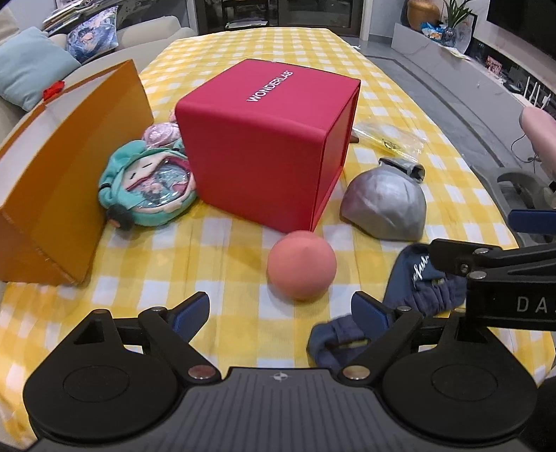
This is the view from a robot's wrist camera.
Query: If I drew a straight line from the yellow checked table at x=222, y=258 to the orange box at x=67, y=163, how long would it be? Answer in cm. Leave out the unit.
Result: 18.1
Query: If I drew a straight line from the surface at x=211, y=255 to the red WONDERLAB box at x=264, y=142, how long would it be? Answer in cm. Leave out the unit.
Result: 11.3
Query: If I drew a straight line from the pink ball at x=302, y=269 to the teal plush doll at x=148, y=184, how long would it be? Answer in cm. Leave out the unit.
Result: 19.0
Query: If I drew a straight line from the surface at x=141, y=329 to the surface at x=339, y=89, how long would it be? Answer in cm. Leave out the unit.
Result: 20.9
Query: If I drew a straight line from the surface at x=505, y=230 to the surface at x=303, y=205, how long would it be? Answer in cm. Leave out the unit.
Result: 27.6
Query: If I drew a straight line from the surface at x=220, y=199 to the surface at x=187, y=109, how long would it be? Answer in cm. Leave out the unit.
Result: 9.5
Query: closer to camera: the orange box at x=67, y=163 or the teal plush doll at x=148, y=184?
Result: orange box
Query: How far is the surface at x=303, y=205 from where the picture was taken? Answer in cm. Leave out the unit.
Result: 20.3
